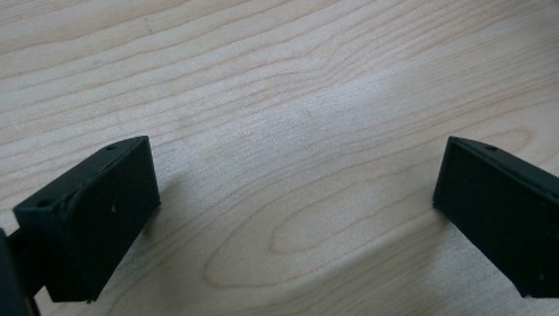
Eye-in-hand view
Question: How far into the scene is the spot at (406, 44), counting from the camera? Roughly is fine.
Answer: 0.13 metres

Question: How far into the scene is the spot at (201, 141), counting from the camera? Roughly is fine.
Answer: 0.11 metres

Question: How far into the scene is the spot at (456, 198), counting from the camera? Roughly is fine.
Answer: 0.08 metres

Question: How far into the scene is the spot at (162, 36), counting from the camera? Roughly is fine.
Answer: 0.13 metres

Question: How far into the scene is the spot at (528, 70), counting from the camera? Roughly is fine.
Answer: 0.13 metres

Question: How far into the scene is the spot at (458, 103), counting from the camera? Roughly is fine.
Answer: 0.12 metres

